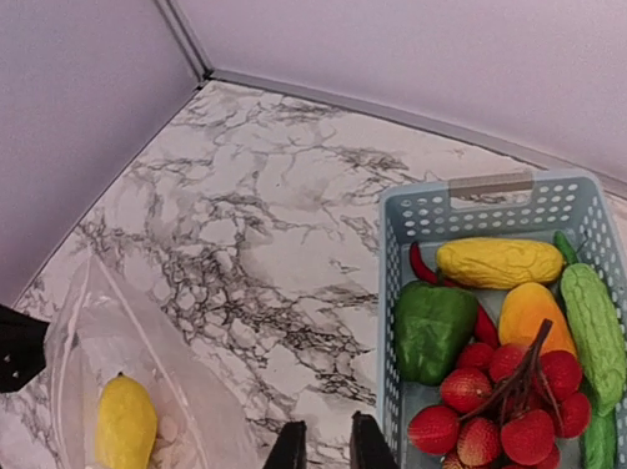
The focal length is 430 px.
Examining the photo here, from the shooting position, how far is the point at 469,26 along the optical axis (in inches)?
15.86

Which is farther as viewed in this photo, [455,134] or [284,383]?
[455,134]

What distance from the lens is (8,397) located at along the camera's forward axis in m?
0.49

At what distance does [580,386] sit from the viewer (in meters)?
0.28

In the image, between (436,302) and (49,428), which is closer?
(436,302)

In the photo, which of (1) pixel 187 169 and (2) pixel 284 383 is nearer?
(2) pixel 284 383

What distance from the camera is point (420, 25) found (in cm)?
44.1

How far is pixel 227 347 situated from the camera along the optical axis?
445 millimetres

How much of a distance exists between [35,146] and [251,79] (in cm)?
39.6

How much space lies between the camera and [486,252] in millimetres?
366

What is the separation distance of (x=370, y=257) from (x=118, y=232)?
378 millimetres

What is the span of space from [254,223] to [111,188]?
300 millimetres

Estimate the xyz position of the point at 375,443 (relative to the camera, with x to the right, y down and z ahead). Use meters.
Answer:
(0.012, 0.043, 0.080)

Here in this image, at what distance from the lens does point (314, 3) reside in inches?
20.04

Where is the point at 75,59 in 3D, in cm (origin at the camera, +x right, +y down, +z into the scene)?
(-39.9, -28.9, 60.2)

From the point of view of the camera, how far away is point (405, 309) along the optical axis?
340 mm

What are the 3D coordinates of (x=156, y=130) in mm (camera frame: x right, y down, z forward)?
(-285, -187, 730)

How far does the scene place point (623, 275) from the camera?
282mm

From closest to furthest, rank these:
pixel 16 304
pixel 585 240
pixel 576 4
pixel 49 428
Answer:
pixel 576 4 < pixel 585 240 < pixel 49 428 < pixel 16 304

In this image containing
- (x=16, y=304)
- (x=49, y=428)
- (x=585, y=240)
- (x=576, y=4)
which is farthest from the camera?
(x=16, y=304)

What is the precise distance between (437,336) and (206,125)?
20.26 inches

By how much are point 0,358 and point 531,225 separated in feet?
1.64

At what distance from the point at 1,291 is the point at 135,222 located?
314 mm
